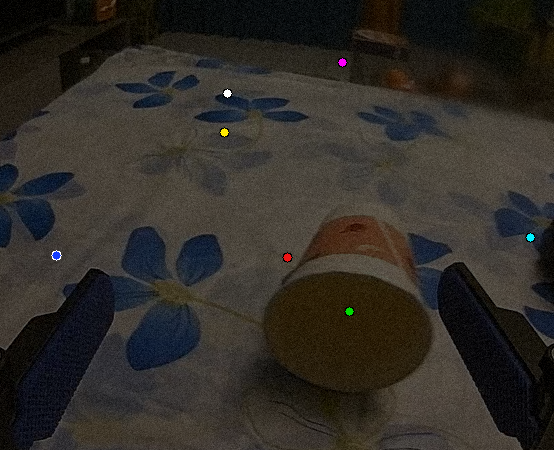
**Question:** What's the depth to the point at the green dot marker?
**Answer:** 6.1 inches

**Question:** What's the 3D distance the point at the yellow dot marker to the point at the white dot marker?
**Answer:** 3.7 inches

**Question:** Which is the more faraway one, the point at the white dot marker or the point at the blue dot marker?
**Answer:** the point at the white dot marker

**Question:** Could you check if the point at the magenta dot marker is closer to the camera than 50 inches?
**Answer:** no

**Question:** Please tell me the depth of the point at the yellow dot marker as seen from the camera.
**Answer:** 14.8 inches

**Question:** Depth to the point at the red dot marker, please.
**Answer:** 10.1 inches

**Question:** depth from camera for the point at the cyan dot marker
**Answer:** 11.4 inches

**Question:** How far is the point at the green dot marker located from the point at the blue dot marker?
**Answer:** 7.2 inches

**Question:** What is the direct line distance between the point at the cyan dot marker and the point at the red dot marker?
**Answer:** 8.0 inches

